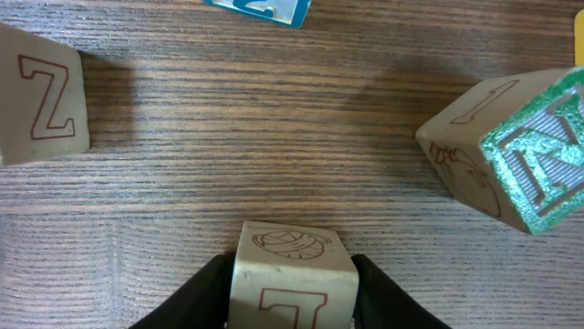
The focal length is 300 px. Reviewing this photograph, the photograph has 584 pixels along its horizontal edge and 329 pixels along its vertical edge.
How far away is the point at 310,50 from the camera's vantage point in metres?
0.09

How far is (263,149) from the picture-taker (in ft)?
0.31

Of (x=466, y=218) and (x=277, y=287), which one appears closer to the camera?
(x=277, y=287)

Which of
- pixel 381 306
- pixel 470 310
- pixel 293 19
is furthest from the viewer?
pixel 470 310

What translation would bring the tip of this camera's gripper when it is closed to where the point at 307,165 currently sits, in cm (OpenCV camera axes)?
(0.6, -3.4, 0.1)

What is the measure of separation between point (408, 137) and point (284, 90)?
43 mm

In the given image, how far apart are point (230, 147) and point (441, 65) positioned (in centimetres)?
7.3

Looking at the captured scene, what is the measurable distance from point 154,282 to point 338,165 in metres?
0.07

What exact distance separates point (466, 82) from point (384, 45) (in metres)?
0.03

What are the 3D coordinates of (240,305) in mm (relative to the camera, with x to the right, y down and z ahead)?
(-13, 34, 72)

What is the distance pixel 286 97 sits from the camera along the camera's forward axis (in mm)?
93

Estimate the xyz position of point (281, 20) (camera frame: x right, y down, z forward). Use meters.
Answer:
(-0.003, -0.042, 0.086)

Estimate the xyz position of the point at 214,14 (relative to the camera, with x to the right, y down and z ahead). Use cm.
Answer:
(-2.3, -4.5, 8.7)

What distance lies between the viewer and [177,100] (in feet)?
0.30

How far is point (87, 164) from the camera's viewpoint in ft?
0.30

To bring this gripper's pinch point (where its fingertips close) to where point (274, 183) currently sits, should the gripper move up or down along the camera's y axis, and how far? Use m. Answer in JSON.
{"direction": "up", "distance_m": 0.028}

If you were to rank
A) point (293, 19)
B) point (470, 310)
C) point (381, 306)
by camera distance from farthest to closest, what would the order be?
point (470, 310), point (293, 19), point (381, 306)

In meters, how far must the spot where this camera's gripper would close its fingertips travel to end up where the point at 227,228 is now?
0.02

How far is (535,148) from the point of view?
0.07m

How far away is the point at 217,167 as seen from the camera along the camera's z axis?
9.4 centimetres

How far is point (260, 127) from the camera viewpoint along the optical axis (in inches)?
3.68

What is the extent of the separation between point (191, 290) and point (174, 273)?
0.04 metres

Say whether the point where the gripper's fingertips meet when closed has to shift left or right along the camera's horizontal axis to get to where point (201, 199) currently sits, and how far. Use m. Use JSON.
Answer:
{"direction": "left", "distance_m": 0.029}

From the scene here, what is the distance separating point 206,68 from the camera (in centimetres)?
9.0

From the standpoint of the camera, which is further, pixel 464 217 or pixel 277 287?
pixel 464 217

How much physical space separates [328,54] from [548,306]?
125mm

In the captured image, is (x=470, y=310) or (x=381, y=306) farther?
(x=470, y=310)
